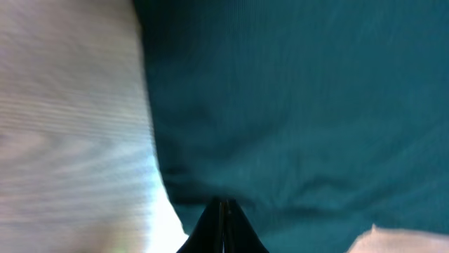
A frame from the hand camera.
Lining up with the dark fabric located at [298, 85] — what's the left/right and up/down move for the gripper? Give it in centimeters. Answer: 4.9cm to the right, 3.1cm up.
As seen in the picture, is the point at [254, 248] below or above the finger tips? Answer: Below.
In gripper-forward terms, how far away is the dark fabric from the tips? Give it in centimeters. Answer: About 7.5cm.
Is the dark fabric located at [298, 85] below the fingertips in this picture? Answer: No.
